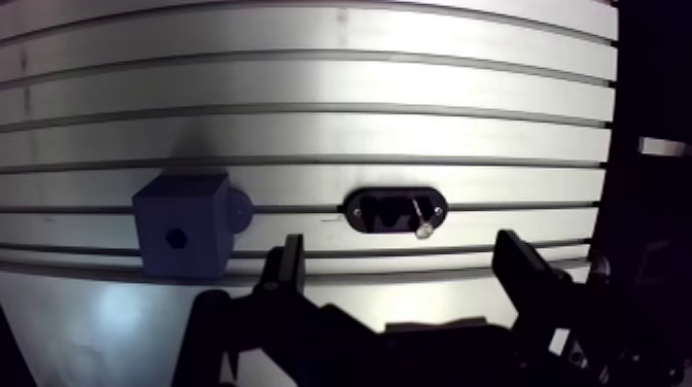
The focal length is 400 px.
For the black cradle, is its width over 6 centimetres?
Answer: No.
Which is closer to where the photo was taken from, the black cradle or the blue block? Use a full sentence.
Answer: Of the black cradle and the blue block, the lower depth value goes to the blue block.
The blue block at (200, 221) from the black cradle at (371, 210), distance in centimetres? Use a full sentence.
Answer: The actual distance between the blue block and the black cradle is close to 16.1 centimetres.
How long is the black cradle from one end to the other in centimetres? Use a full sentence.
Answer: The maximum extent of the black cradle is roughly 10.8 centimetres.
